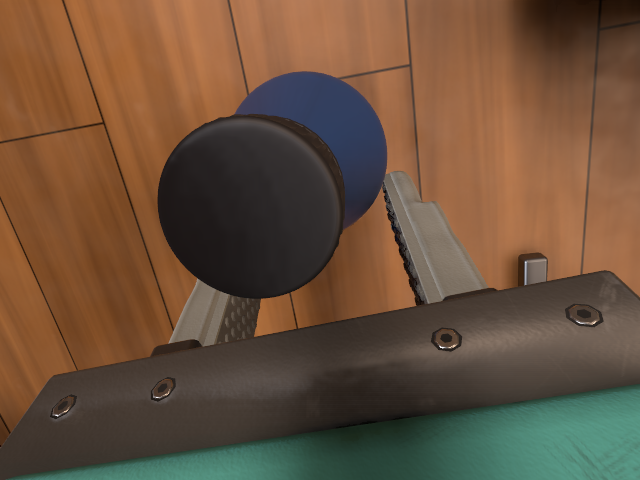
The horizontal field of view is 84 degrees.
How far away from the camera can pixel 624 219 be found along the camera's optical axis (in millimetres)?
271

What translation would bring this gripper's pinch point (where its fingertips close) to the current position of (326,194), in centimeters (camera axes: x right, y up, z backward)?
(0.0, -0.6, 9.8)

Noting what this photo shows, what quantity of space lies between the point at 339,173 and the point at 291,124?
0.01 metres

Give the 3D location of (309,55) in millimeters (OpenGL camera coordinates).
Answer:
(-7, 132, -255)

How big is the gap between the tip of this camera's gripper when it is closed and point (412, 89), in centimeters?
15.5

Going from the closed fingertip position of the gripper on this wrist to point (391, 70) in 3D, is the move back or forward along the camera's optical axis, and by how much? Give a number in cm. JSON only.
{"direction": "forward", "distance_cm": 10.1}

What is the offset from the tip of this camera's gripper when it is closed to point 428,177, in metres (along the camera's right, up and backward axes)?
(0.082, 0.035, -0.123)

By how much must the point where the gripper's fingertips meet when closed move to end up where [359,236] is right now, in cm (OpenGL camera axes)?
(3.1, -1.0, -14.4)

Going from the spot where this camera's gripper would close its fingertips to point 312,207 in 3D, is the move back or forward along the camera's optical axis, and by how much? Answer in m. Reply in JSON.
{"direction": "back", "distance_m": 0.098}

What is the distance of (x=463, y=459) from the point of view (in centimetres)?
4.3

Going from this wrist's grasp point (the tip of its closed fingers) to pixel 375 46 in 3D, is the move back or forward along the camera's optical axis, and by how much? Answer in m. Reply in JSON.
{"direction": "forward", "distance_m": 0.097}

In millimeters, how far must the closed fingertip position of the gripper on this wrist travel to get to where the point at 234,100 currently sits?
164

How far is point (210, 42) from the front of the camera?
259mm

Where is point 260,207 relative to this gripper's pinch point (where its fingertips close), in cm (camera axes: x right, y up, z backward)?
(-1.1, -0.8, 9.7)

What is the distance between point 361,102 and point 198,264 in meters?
0.08

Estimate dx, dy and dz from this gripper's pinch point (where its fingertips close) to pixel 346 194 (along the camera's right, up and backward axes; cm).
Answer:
(0.6, 0.1, 4.7)

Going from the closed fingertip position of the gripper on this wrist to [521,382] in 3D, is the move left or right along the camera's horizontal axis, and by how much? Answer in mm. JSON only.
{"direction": "right", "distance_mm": 26}

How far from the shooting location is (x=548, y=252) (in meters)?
0.28

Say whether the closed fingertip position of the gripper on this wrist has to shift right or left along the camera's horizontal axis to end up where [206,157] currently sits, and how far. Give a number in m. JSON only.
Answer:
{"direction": "left", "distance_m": 0.018}
